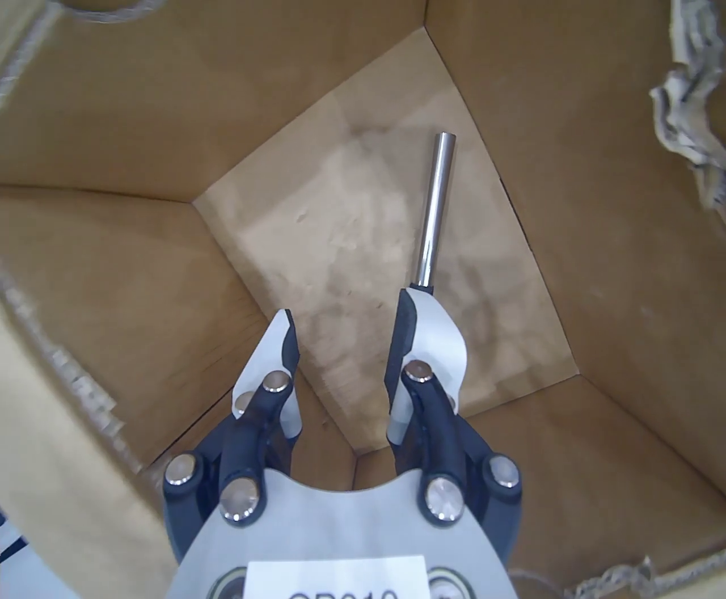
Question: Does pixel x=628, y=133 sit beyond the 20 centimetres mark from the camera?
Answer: Nope.

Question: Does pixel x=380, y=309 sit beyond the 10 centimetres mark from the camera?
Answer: Yep.

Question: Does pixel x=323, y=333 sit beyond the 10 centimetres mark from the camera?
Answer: Yep.

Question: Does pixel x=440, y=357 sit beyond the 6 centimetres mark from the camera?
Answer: Yep.

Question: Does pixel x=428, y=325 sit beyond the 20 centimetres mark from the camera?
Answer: Nope.

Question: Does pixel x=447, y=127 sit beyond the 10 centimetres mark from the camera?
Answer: Yep.

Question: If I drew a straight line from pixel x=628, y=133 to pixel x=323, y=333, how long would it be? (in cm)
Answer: 22.4

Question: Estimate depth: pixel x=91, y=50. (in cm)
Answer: 8.3

